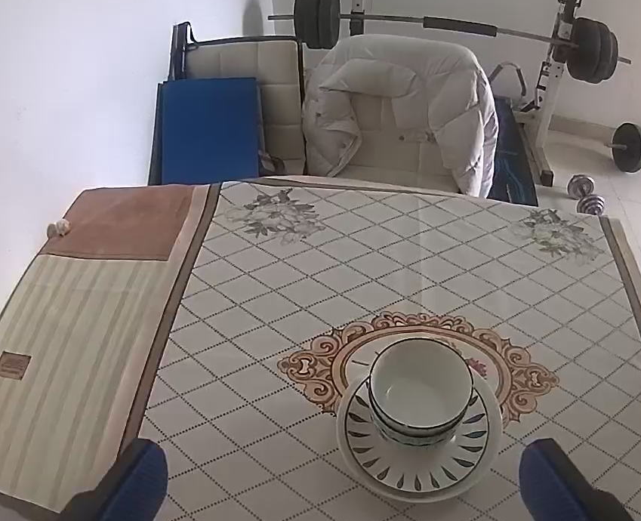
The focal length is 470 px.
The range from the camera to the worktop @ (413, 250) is 80.7 cm.
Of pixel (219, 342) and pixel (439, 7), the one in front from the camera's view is pixel (219, 342).
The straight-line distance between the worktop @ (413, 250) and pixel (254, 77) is 89.1 cm.
